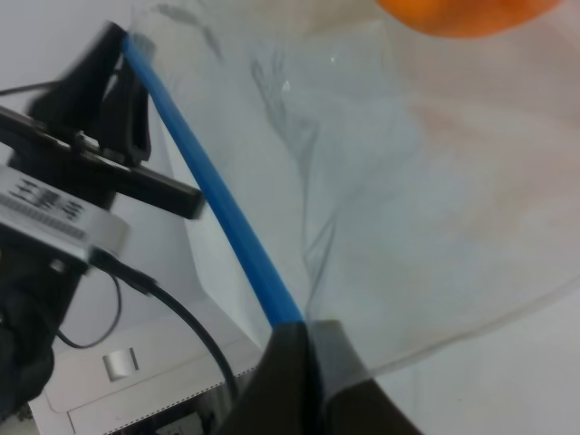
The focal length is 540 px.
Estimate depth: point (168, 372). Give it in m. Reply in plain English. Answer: From the viewpoint of this photo, point (168, 372) is 1.31 metres away.
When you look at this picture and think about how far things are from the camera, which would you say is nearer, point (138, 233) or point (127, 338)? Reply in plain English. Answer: Between point (138, 233) and point (127, 338), the one more in the foreground is point (138, 233).
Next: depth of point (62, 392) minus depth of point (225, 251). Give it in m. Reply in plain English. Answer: The depth of point (62, 392) minus the depth of point (225, 251) comes out to 0.60 metres.
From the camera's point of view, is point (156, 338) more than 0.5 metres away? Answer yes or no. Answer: yes
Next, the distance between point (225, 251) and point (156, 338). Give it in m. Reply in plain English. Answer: In the real scene, point (225, 251) and point (156, 338) are separated by 0.72 metres, point to point.
